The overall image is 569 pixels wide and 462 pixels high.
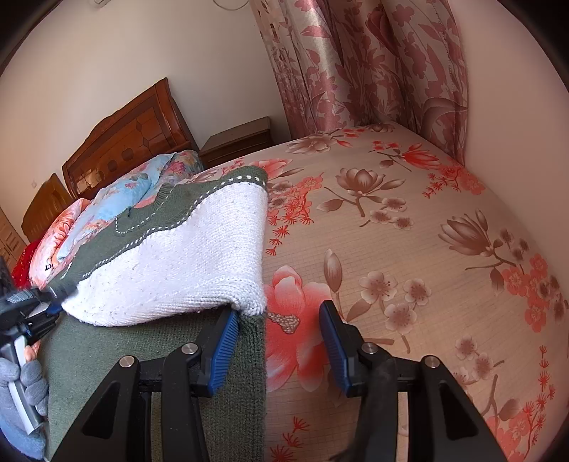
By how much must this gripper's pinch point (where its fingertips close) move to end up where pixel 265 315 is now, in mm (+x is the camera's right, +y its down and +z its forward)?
(-10, 6, 6)

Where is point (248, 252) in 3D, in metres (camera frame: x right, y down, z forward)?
(-0.021, 0.003, 0.142)

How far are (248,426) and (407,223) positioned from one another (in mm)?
172

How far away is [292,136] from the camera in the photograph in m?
1.23

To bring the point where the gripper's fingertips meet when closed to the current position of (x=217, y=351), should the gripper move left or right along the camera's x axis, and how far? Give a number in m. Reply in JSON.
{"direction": "left", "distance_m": 0.026}

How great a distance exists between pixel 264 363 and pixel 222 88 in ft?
5.19

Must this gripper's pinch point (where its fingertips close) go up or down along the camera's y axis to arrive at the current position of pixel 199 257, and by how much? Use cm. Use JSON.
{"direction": "up", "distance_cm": 3.0}

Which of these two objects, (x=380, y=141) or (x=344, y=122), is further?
(x=344, y=122)

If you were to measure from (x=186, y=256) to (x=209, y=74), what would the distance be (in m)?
1.51

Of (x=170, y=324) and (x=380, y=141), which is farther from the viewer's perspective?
(x=380, y=141)

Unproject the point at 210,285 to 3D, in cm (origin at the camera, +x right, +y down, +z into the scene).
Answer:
(-4.1, 2.2, 12.3)

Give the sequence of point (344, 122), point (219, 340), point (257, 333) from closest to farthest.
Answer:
point (219, 340) → point (257, 333) → point (344, 122)

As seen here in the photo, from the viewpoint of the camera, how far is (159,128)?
3.929 feet

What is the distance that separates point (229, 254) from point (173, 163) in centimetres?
131.4

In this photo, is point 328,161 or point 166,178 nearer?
point 328,161

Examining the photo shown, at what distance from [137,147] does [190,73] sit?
0.66 metres

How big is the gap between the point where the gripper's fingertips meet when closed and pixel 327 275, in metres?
0.04

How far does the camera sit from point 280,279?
15.1 centimetres

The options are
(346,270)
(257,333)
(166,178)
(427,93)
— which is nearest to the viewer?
(257,333)

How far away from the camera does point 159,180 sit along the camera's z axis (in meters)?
1.07

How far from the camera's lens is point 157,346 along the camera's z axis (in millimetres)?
124

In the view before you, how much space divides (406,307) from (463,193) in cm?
14.0

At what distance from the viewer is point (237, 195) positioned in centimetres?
18.0

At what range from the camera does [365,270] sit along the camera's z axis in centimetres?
13.5

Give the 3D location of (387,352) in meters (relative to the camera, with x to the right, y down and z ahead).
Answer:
(0.042, 0.041, 0.071)

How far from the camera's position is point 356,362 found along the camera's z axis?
6.9 cm

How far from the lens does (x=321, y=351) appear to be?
110mm
